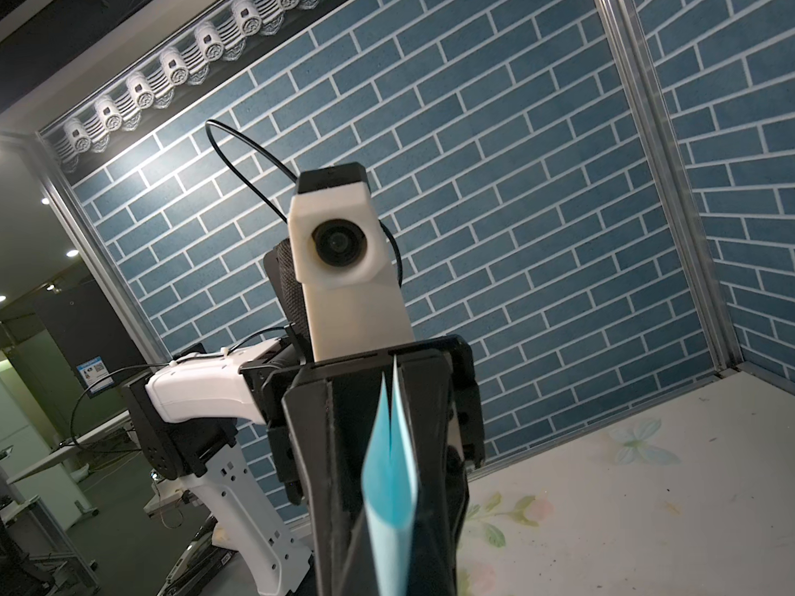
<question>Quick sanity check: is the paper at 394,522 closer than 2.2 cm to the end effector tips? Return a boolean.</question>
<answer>true</answer>
